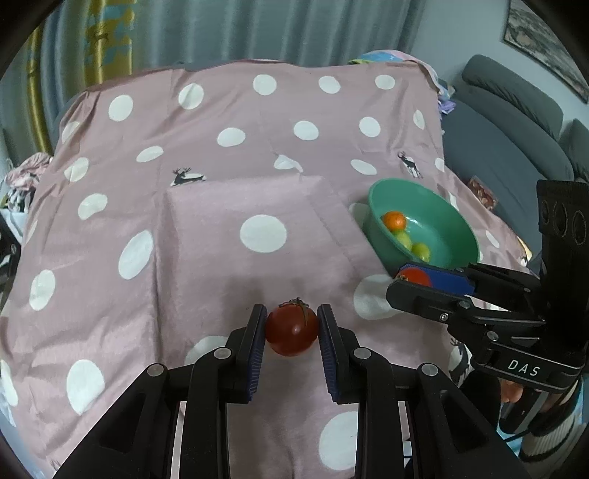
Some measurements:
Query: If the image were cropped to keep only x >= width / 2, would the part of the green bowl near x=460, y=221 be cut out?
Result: No.
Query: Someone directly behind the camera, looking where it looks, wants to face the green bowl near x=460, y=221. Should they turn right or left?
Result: Right.
